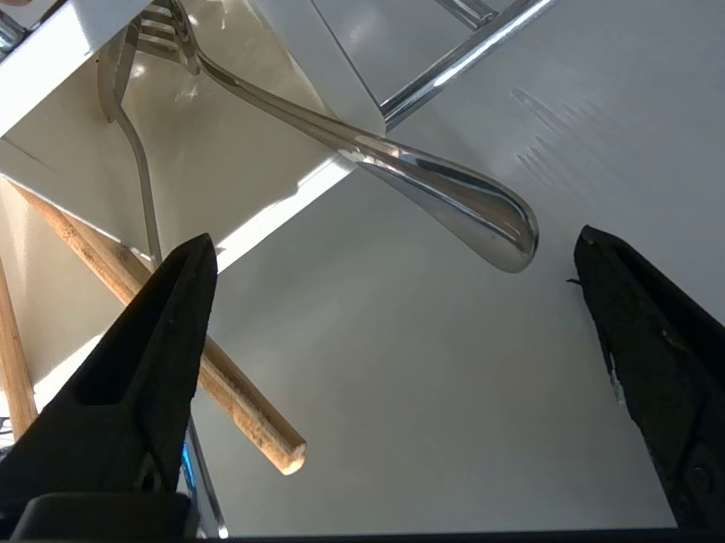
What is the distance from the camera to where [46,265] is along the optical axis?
8.46 inches

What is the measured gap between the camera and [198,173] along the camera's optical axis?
19.6cm

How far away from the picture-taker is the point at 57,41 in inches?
4.84

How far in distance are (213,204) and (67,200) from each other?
0.156ft

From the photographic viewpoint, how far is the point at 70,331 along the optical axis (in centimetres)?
19.6

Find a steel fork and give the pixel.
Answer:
(450,195)

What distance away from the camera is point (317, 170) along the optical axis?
173mm

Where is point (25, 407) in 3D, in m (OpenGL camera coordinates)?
(-0.124, -0.050, -0.178)

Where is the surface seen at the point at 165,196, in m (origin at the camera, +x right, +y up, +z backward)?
(-0.079, 0.030, -0.197)

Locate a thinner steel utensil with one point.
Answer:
[138,166]

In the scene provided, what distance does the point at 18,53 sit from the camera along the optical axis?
122 mm

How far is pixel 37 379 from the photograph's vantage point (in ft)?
0.62

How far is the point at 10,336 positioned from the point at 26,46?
0.12 meters

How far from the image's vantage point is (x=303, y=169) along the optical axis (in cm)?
17.5
